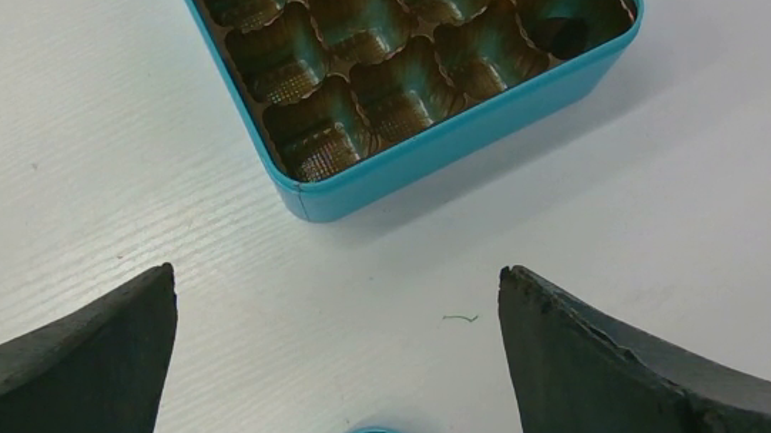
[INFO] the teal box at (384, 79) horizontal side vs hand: right
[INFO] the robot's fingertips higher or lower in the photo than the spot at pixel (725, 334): higher
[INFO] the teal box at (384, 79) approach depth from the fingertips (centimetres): 15.8
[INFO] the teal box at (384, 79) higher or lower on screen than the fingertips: higher
